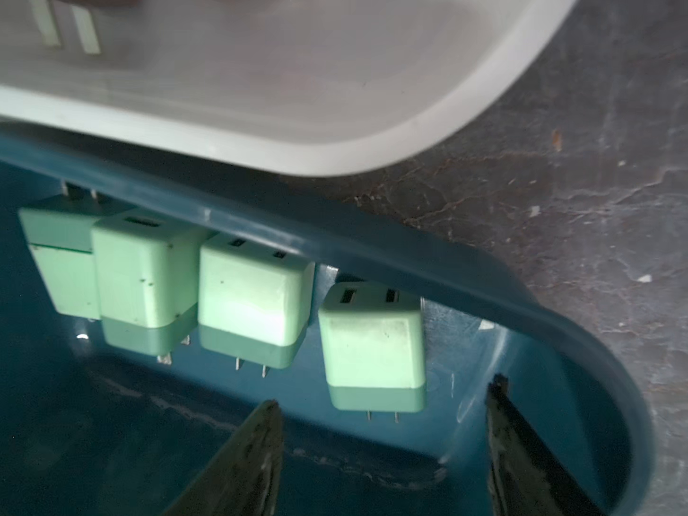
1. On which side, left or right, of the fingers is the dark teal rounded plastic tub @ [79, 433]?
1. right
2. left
2. left
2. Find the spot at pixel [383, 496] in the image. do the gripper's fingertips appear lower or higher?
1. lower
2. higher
2. higher
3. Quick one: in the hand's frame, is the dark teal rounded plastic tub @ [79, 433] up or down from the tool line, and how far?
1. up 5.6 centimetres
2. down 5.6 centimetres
2. down 5.6 centimetres
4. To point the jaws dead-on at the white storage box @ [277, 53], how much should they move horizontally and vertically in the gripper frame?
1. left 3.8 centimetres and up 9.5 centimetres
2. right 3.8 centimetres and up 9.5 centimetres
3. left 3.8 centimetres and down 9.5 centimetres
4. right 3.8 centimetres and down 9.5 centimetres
1. left 3.8 centimetres and up 9.5 centimetres
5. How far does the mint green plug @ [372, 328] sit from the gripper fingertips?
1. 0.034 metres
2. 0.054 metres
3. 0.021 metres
1. 0.034 metres
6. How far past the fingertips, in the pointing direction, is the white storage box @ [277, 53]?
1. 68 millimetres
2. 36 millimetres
1. 68 millimetres
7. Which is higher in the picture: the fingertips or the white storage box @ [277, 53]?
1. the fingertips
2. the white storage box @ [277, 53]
2. the white storage box @ [277, 53]
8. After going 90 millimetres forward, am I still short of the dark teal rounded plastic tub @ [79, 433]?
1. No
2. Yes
1. No
